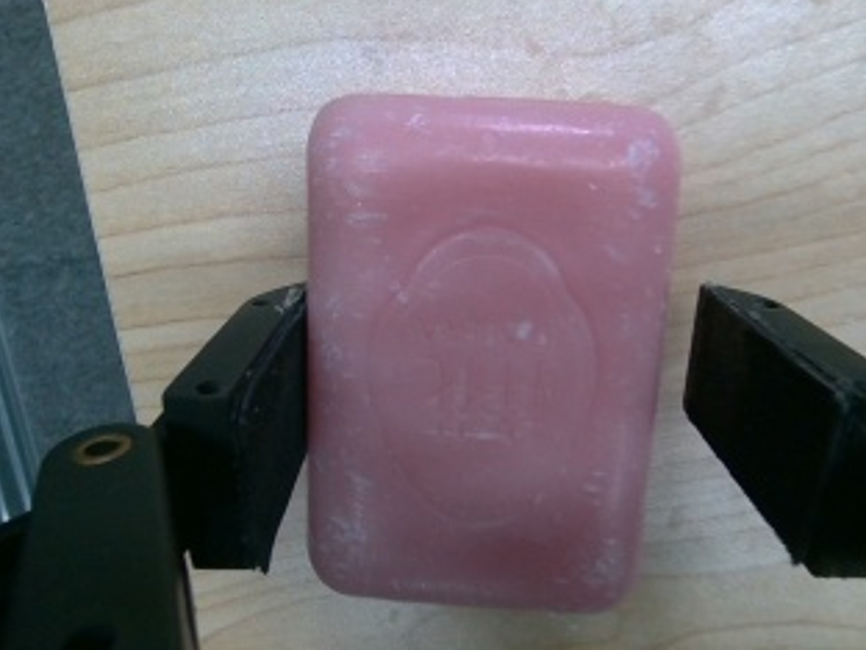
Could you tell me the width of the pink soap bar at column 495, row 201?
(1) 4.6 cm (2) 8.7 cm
1
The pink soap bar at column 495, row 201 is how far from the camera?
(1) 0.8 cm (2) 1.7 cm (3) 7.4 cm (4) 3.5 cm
3
